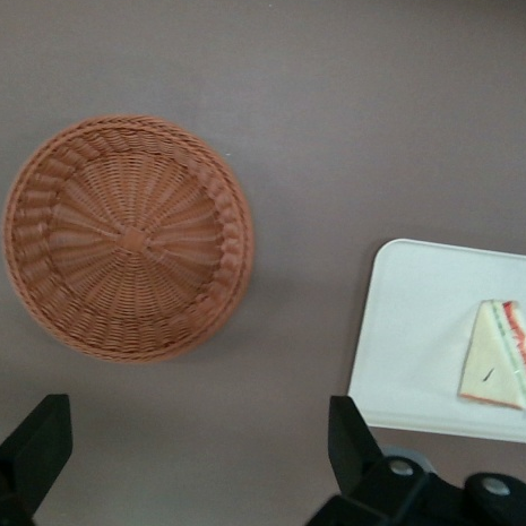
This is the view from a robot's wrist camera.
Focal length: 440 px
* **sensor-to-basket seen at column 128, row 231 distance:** 0.548 m
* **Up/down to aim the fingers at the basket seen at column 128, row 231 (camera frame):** Up
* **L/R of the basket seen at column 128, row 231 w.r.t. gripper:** Left
